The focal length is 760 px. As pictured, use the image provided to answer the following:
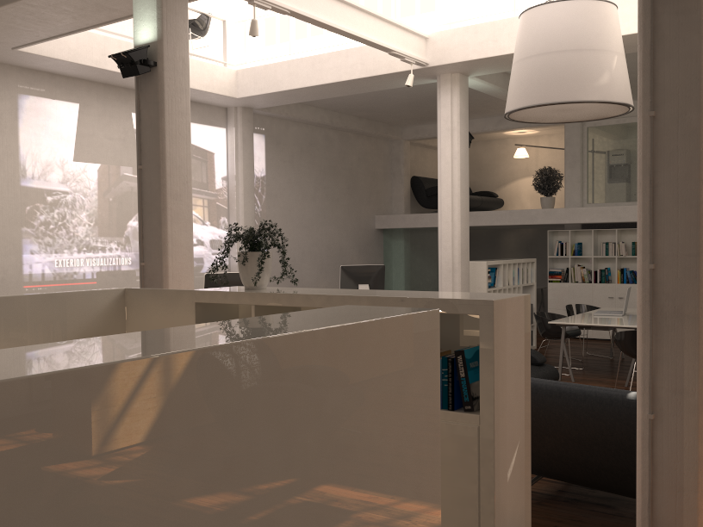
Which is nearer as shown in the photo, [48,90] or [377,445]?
[377,445]

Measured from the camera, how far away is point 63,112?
1225 centimetres

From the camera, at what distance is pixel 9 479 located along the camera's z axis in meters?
1.82

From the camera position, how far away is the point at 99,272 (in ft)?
42.1

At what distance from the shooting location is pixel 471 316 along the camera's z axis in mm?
4732

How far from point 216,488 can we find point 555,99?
6524mm

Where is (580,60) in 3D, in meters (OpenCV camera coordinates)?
(2.34, -2.08, 7.90)

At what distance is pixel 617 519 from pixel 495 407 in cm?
264

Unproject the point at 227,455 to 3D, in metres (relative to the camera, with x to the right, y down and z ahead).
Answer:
(-0.40, 0.61, 2.43)

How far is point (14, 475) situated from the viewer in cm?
182

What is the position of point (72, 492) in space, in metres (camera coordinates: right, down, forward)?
(-0.72, 0.59, 1.96)

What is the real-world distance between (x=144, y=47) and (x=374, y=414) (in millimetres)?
5271

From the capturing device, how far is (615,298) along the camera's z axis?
16975mm

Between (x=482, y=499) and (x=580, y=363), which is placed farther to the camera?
(x=580, y=363)

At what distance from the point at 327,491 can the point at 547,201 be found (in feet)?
55.4

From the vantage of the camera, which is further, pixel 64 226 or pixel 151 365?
pixel 64 226

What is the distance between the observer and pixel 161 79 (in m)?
7.32

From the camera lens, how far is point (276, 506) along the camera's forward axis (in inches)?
104

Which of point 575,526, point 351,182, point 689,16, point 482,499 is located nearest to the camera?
point 482,499

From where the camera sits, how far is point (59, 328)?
5.38 metres

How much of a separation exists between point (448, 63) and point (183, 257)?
6088mm

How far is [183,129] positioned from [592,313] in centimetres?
885

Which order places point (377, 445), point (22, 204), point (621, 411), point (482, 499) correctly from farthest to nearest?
1. point (22, 204)
2. point (621, 411)
3. point (482, 499)
4. point (377, 445)
